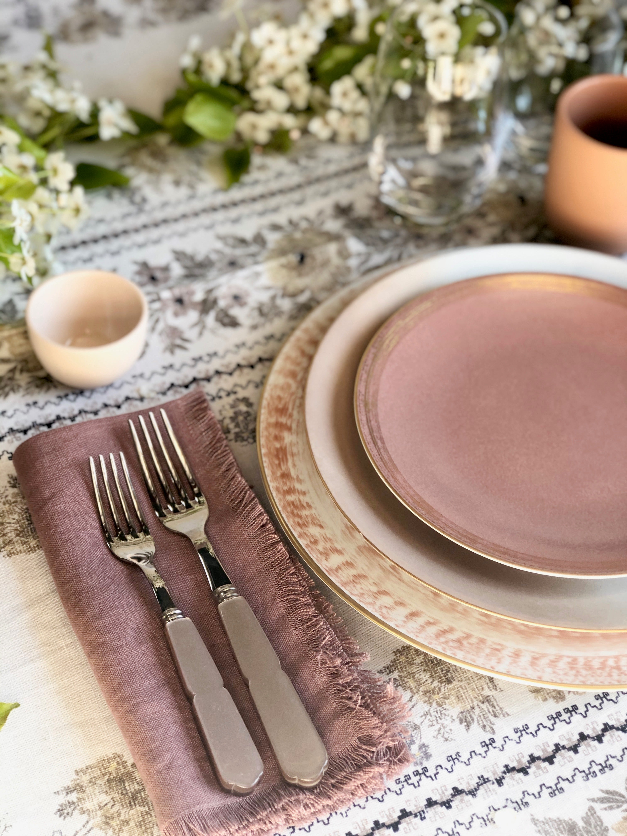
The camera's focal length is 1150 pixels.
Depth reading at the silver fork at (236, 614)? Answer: 19.0 inches
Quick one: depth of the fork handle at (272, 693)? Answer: 18.2 inches
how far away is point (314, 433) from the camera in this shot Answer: 20.6 inches
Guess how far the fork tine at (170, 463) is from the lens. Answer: 21.1 inches
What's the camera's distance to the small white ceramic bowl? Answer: 23.3 inches
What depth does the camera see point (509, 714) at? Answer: 19.3 inches
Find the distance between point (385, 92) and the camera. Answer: 25.9 inches
